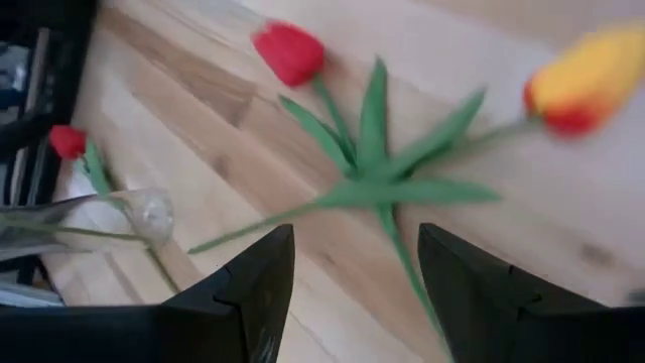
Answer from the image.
Suppose the red tulip seen at (288, 49) is rotated so it points at the yellow-orange tulip seen at (579, 86). Does it then point left or right in the camera's view? -> right
If the image were mirrored left-to-right, which side would the yellow-orange tulip seen at (579, 86) be on relative to the red tulip seen at (288, 49), left or right? -> left
